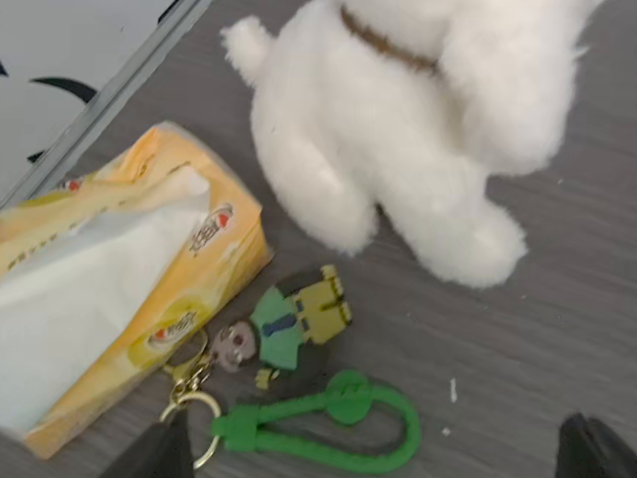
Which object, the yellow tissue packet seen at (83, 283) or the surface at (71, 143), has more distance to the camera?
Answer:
The surface at (71, 143).
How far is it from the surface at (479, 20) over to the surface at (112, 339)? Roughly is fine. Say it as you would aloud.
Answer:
Nineteen centimetres.
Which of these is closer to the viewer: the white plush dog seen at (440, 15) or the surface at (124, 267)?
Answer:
The white plush dog seen at (440, 15).
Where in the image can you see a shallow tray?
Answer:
Not found.
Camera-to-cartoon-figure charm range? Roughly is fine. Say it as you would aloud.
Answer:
Twenty-four centimetres.
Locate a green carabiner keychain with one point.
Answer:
(318, 433)
